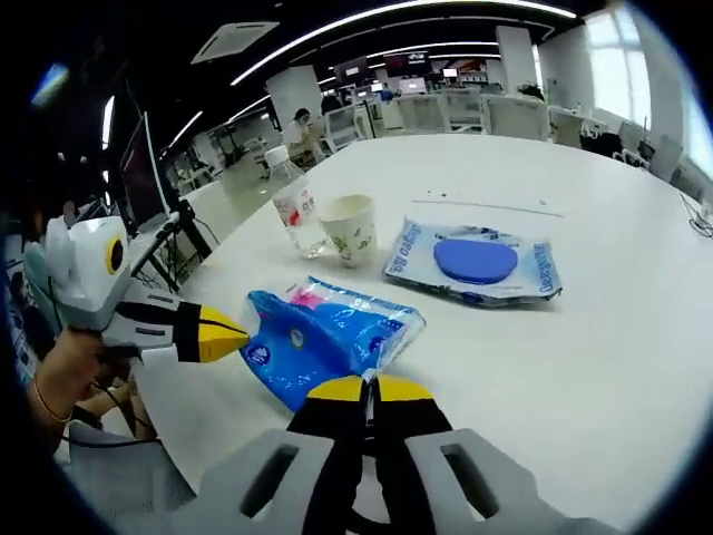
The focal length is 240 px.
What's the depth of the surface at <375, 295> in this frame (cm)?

28.1 cm

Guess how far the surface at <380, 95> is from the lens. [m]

4.256 m

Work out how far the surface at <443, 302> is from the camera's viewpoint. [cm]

25.0 cm

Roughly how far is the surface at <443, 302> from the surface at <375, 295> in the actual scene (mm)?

81 mm

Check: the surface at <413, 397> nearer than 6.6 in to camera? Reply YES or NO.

YES

